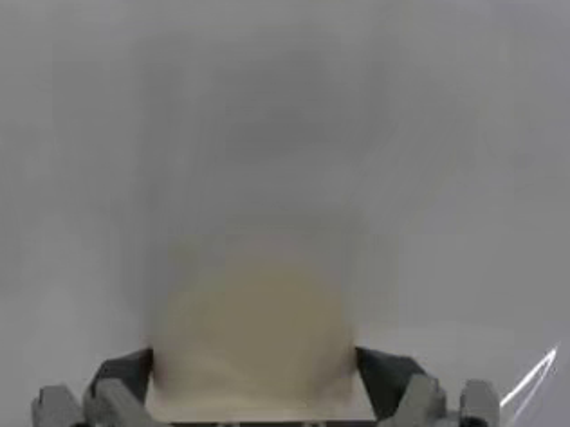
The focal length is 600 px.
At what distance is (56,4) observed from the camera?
204 millimetres

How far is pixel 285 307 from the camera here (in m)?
0.235

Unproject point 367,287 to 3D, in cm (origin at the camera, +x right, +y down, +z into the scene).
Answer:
(3.4, 3.2, 25.6)

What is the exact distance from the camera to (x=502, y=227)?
0.896ft

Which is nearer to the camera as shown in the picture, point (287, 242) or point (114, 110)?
point (114, 110)

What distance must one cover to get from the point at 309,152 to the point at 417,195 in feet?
0.173

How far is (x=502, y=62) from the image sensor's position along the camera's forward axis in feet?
0.864

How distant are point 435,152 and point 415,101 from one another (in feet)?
0.076

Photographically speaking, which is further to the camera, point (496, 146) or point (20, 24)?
point (496, 146)

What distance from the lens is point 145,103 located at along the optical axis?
219 millimetres

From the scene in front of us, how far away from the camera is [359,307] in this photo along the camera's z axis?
25.6 cm

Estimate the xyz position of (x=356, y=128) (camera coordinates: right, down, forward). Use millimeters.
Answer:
(29, -35, 249)

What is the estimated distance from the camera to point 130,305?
0.729ft

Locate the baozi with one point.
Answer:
[253,330]

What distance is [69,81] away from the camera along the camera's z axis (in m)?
0.208

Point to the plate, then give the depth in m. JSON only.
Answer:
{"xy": [11, 159], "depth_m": 0.202}

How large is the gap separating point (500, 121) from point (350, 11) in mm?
82

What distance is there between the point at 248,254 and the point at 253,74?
70 mm
